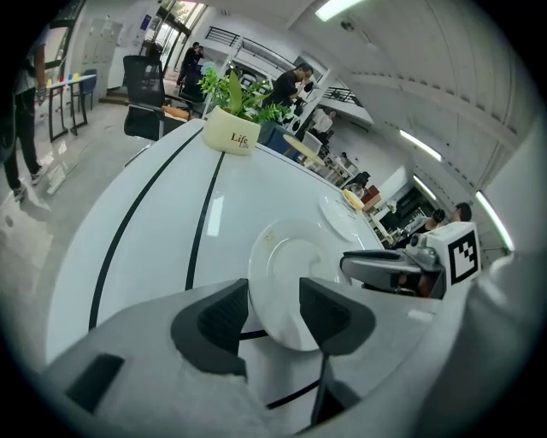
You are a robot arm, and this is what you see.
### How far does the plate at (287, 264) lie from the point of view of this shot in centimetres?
The camera is 13.2 cm from the plate at (287, 264).

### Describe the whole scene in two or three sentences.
A fisheye view looks across a glossy white table with dark lines, where white plates and a leafy plant in a cream pot are set out. Dark gripper fingers reach in from the bottom, and another gripper-like device with a black-and-white square marker is at the right. Behind the table is a bright, open indoor workspace with office chairs, several people and long ceiling lights.

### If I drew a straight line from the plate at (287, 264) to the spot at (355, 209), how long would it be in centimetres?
My estimate is 56.5 cm.

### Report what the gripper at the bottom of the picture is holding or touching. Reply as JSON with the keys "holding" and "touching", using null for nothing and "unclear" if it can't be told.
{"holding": null, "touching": "unclear"}

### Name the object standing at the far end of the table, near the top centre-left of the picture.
A potted green plant

